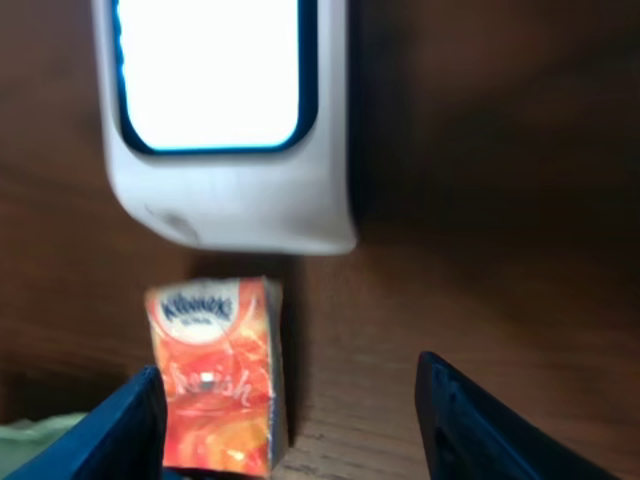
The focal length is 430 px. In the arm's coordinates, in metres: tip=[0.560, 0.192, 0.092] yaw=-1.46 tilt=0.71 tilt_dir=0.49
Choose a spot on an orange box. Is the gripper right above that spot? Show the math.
Orange box: pixel (212, 315)
Where the gripper would land: (345, 368)
Gap right in the picture: about -0.040 m
Gap up in the picture: about 0.020 m
Picture right, in the arm's axes = (cos(yaw), sin(yaw)) = (cos(-1.46), sin(-1.46)) = (0.111, -0.994)
Picture up, in the arm's axes = (-sin(yaw), cos(yaw)) = (0.994, 0.111)
Move = gap right * picture right + gap up * picture up = -0.040 * (0.111, -0.994) + 0.020 * (0.994, 0.111) = (0.015, 0.042) m
Goal = tip + move = (0.560, 0.192) + (0.015, 0.042) = (0.575, 0.234) m
Distance to move = sqrt(0.015^2 + 0.042^2) = 0.045 m
Lined up (within 0.02 m)? 0.045 >= 0.02, so no
